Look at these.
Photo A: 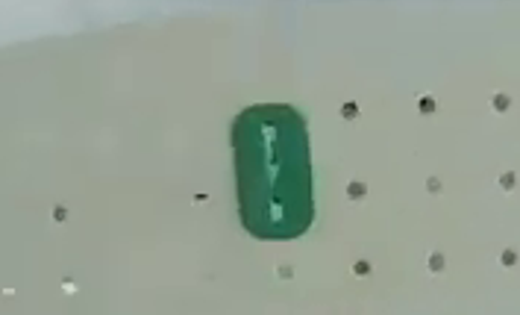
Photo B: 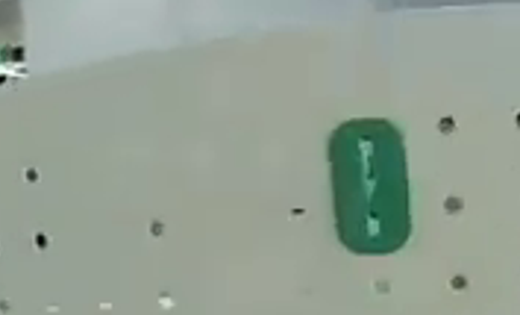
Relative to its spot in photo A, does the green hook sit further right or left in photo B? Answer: right
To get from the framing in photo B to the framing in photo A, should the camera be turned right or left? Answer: right
